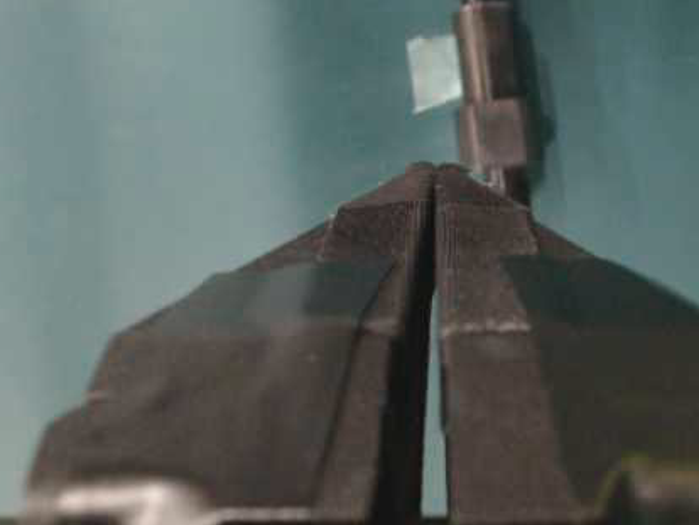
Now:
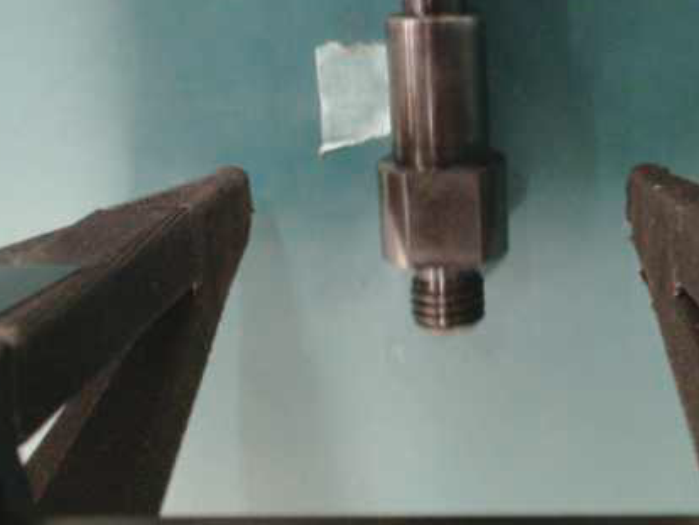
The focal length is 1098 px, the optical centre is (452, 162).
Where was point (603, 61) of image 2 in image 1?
[600, 34]
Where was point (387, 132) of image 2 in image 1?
[458, 94]
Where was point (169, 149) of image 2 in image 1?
[314, 120]
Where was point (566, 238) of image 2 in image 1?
[589, 161]
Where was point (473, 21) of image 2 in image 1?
[507, 5]
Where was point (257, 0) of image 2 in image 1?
[367, 15]
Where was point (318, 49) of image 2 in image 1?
[408, 42]
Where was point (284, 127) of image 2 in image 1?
[389, 98]
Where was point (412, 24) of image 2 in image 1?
[469, 8]
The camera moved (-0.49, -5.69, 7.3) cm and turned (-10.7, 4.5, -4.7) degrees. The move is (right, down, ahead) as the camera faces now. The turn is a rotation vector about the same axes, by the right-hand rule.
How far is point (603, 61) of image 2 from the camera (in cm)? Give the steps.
In image 1: (600, 34)
Lens distortion: small
Without the rotation = (600, 34) rotated by (10.7, -4.5, 4.7) degrees = (536, -169)
Parallax in y = -169 - 61 = -230 px
Pixels from centre = -169 - 162 = -331 px
Depth = (focal length · move down - pixels from centre · move ahead) / parallax = (1098 · (-5.69) - (-331) · 7.3) / (-230) = (-6247.62 - (-2416.3)) / (-230) = -3831.32 / (-230) = 16.7 cm
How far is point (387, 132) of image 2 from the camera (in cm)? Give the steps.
In image 1: (458, 94)
Lens distortion: small
Without the rotation = (458, 94) rotated by (10.7, -4.5, 4.7) degrees = (385, -120)
Parallax in y = -120 - 132 = -252 px
Pixels from centre = -120 - 162 = -282 px
Depth = (focal length · move down - pixels from centre · move ahead) / parallax = (1098 · (-5.69) - (-282) · 7.3) / (-252) = (-6247.62 - (-2058.6)) / (-252) = -4189.02 / (-252) = 16.6 cm
